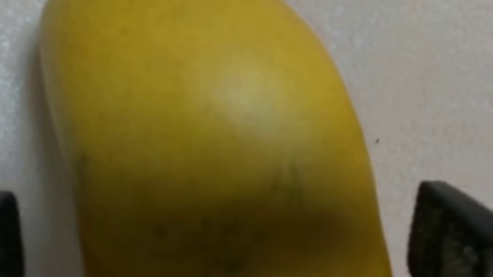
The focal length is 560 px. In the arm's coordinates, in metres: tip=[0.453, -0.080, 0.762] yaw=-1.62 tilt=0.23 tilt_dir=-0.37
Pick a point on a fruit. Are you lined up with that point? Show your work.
Fruit: at (207, 139)
Where the gripper would land: (211, 224)
Gap right in the image ~ -0.005 m
Gap up in the image ~ 0.027 m
Image right, in the arm's axes = (cos(yaw), sin(yaw)) = (cos(-1.62), sin(-1.62)) = (-0.049, -0.999)
Image up, in the arm's axes = (-sin(yaw), cos(yaw)) = (0.999, -0.049)
Move = gap right * image right + gap up * image up = -0.005 * (-0.049, -0.999) + 0.027 * (0.999, -0.049) = (0.027, 0.004) m
Goal = tip + move = (0.453, -0.080) + (0.027, 0.004) = (0.480, -0.076) m
Distance to move = sqrt(0.027**2 + 0.004**2) = 0.027 m
Lined up (within 0.02 m)? 0.027 >= 0.02, so no
